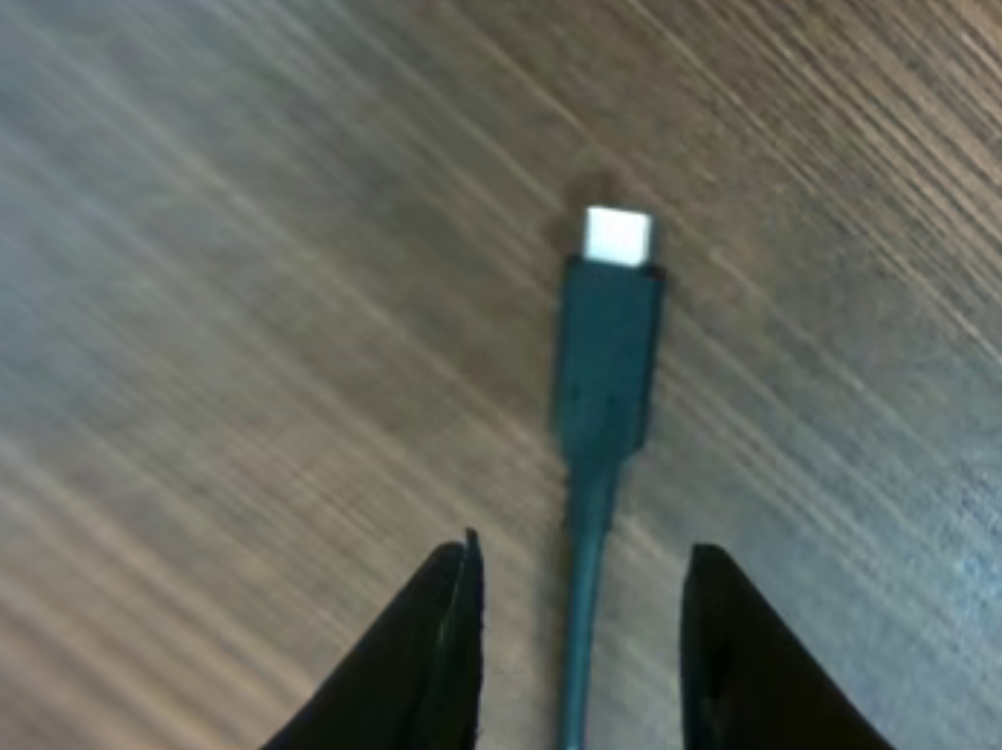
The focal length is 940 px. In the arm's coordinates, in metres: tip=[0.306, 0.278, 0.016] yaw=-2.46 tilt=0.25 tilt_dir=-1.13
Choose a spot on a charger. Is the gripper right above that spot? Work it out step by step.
Charger: at (606, 348)
Where the gripper would land: (569, 478)
Gap right in the image: about 0.005 m
Gap up in the image: about 0.018 m
Image right, in the arm's axes = (cos(yaw), sin(yaw)) = (cos(-2.46), sin(-2.46)) = (-0.777, -0.630)
Image up, in the arm's axes = (-sin(yaw), cos(yaw)) = (0.630, -0.777)
Move = gap right * image right + gap up * image up = 0.005 * (-0.777, -0.630) + 0.018 * (0.630, -0.777) = (0.007, -0.017) m
New position = tip + move = (0.306, 0.278) + (0.007, -0.017) = (0.313, 0.261) m
Length of the move = sqrt(0.007^2 + (-0.017)^2) = 0.018 m
Lined up (within 0.02 m)? 0.018 < 0.02, so yes
